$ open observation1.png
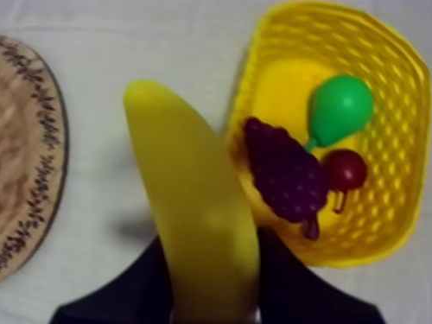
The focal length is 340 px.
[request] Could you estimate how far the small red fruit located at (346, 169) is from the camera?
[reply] The camera is 0.295 m from the small red fruit located at (346, 169).
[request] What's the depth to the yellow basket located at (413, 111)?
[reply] Roughly 0.275 m.
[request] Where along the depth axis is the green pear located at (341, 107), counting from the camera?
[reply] About 0.297 m.
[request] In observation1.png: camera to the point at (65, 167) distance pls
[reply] Around 0.325 m.
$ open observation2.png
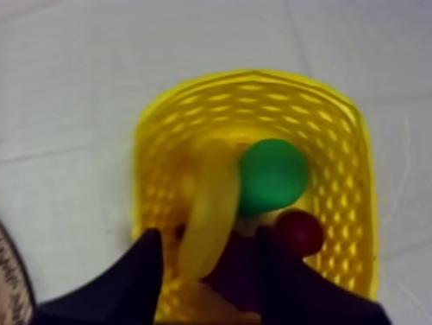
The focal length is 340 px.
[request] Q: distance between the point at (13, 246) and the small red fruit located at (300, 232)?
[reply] Just about 0.294 m.
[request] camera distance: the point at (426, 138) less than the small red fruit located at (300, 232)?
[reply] nope
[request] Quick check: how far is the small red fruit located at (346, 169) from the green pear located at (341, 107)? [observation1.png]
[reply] Straight line: 0.059 m.
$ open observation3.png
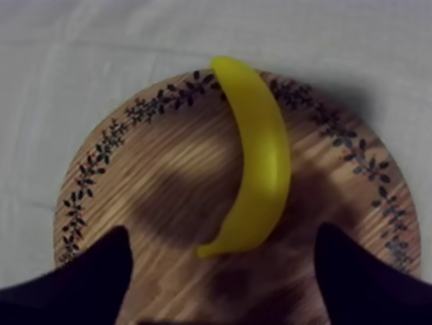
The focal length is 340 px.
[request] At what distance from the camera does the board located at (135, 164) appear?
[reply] 0.265 m from the camera.
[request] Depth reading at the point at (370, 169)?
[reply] It's 0.223 m away.
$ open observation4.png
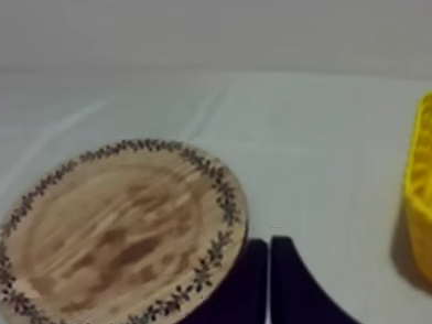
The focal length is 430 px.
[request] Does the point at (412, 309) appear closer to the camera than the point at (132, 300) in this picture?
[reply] yep
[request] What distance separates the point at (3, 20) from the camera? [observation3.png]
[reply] Depth: 0.320 m.
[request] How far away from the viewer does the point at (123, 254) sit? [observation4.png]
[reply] It's 0.431 m away.
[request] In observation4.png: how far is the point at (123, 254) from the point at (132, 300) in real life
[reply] I'd say 0.062 m.
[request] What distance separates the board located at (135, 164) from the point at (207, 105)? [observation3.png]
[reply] Just about 0.074 m.
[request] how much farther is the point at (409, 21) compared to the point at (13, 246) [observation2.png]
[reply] About 0.060 m.
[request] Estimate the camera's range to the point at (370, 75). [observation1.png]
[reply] The depth is 0.320 m.
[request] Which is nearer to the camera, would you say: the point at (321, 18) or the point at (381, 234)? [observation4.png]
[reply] The point at (381, 234), I think.
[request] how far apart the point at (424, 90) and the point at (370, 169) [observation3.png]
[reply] Estimated: 0.085 m.
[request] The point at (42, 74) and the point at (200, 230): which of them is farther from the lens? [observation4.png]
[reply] The point at (42, 74).
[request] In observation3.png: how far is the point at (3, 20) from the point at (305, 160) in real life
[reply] They're about 0.374 m apart.
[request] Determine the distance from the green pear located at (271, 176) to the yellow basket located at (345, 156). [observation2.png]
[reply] About 0.064 m apart.
